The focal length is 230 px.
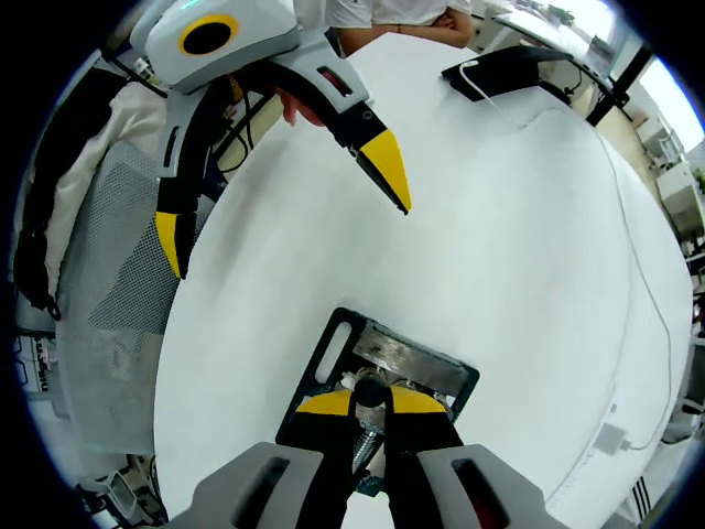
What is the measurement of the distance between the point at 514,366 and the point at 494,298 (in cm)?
7.0

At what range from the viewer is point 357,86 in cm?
9.5

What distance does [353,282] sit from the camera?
0.195m

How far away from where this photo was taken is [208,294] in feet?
0.668

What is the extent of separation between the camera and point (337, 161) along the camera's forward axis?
0.709 feet

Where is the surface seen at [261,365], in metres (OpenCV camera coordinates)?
(-0.095, 0.080, 0.189)

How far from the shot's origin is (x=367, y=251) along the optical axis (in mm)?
199

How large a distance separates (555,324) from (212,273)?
0.359 meters

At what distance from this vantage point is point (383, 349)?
0.143 metres

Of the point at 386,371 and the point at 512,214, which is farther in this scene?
the point at 512,214

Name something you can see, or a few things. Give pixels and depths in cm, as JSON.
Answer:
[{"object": "dark rubber stopper", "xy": [370, 388], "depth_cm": 11.8}, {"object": "vise", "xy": [413, 358], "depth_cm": 14.2}]

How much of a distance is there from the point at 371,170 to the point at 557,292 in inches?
8.57

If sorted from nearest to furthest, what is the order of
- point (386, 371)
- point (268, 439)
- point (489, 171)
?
point (386, 371), point (268, 439), point (489, 171)

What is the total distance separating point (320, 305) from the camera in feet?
0.637

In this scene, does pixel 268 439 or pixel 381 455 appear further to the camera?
pixel 268 439

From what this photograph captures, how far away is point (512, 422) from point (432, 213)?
0.729 ft

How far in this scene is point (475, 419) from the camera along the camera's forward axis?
0.555 feet

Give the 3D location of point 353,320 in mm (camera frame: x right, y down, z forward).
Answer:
(-9, 33, 185)
